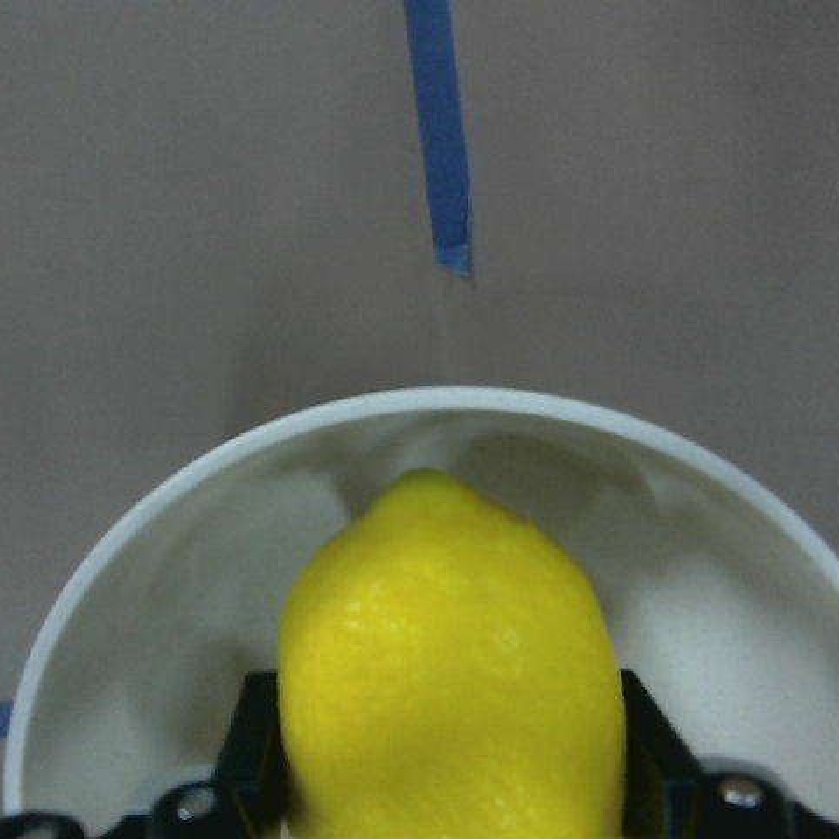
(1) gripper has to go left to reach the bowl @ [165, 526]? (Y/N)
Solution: Y
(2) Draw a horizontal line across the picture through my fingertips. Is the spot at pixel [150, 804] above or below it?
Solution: below
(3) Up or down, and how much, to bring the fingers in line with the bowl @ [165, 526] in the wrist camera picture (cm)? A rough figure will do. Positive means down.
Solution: -3
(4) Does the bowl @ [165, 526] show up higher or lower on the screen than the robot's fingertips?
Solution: higher
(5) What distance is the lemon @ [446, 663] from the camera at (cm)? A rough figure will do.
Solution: 13
